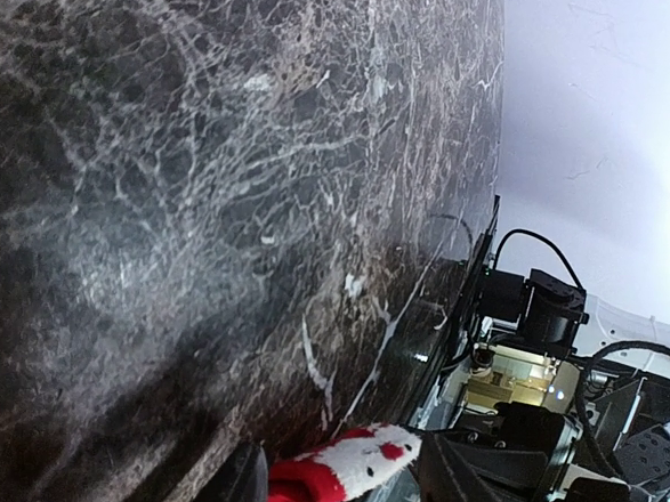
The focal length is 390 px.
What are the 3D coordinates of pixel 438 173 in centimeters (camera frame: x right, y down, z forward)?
(6.6, -4.9, 24.2)

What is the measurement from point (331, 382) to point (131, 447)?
100 mm

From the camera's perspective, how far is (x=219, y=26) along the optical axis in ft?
0.232

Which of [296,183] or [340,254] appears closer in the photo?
[296,183]

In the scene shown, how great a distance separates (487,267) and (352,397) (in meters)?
0.352

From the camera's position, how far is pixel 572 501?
0.133 meters

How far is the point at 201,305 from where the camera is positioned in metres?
0.085

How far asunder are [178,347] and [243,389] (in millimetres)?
32

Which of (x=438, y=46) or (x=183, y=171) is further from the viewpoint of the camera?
(x=438, y=46)

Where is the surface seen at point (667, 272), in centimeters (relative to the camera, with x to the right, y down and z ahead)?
(58.4, 3.8, 51.7)

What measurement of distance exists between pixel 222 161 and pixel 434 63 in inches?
6.34

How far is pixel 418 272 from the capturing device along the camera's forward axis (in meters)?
0.244

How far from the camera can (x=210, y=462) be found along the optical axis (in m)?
0.098

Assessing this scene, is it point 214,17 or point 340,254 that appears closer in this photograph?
point 214,17

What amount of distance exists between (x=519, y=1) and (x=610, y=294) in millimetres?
520

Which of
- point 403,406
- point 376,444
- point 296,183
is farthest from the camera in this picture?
point 403,406

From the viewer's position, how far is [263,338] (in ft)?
0.361

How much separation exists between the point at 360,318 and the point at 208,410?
0.298 ft

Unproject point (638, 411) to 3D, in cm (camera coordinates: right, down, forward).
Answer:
(59.2, 31.3, 56.1)

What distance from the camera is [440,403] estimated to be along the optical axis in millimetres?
470

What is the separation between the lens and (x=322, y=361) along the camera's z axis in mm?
147

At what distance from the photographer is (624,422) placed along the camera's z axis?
558 millimetres

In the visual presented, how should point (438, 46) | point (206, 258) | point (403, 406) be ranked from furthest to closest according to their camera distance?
1. point (403, 406)
2. point (438, 46)
3. point (206, 258)
